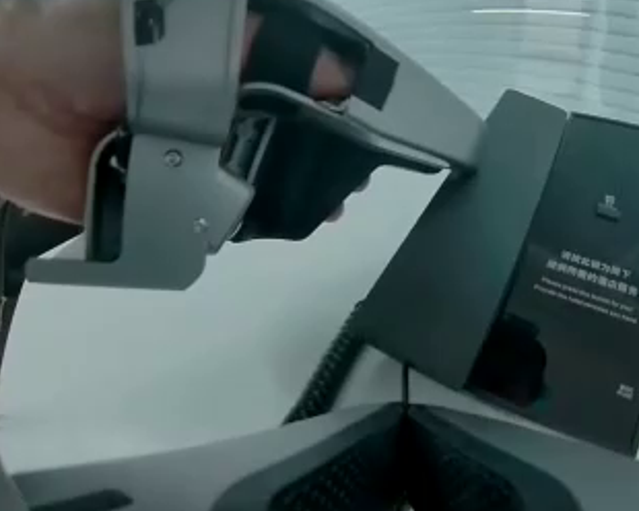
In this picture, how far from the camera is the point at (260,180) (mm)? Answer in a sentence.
From the viewpoint of this photo, the point at (260,180) is 127 mm away.
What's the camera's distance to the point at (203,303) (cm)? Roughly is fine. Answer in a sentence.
The point at (203,303) appears at a camera distance of 32 cm.
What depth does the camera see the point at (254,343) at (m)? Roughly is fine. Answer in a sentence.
In this image, the depth of the point at (254,343) is roughly 0.26 m.
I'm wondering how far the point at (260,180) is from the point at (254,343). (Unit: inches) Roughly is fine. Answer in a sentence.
distance from the point at (254,343) to the point at (260,180) is roughly 7 in
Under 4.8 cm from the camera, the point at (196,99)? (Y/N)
N
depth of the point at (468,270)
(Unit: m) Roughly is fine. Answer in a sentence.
In this image, the depth of the point at (468,270) is roughly 0.12 m.
